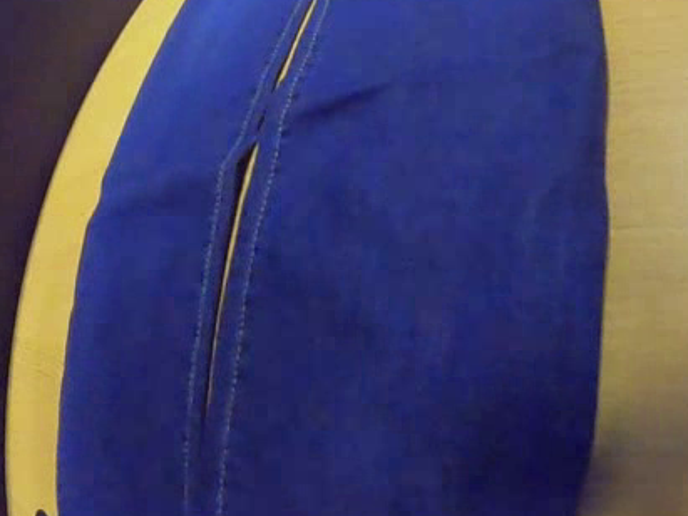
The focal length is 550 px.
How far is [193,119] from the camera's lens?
23.8 cm

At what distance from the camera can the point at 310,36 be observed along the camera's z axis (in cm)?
19.9

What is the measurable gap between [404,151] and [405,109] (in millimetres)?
17

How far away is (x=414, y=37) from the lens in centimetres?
16.4

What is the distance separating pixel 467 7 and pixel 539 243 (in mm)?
98

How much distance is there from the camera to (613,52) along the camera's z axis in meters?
0.127

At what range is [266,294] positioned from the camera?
16.5 cm

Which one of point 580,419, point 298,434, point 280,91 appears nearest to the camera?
point 580,419

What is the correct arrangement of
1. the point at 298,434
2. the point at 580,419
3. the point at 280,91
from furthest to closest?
the point at 280,91 > the point at 298,434 > the point at 580,419

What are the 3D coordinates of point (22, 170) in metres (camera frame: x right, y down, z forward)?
(-0.261, -0.096, 0.377)

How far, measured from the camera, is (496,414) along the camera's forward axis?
0.112m

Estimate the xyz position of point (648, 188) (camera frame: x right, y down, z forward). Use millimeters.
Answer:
(69, -22, 110)

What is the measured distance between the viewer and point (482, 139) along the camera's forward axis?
0.136 m

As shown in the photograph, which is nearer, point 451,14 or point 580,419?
point 580,419

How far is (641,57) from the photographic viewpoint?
121 mm

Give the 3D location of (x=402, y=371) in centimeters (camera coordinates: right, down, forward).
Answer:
(1.4, 3.1, 12.7)

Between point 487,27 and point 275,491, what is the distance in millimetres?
170

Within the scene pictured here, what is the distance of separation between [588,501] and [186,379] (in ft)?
0.461

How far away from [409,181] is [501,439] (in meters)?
0.080

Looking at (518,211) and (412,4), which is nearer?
(518,211)

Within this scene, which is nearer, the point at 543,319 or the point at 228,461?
the point at 543,319

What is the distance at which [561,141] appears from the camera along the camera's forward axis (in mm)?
124

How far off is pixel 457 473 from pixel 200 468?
96mm
